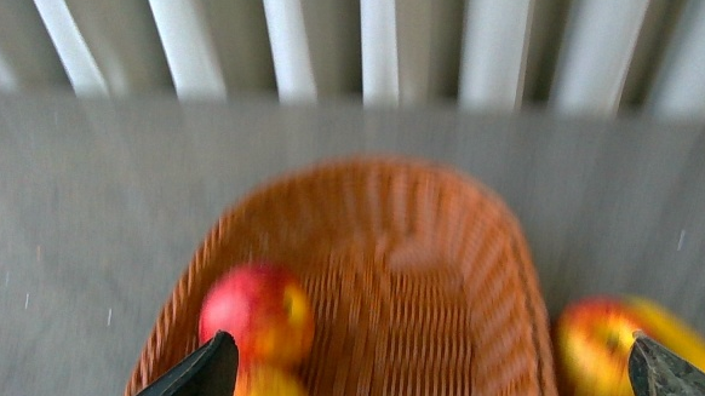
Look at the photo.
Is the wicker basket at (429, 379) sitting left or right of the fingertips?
right
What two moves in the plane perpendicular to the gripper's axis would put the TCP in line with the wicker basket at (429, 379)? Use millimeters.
21mm right, then 166mm down
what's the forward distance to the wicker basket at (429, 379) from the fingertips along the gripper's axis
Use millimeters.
156mm
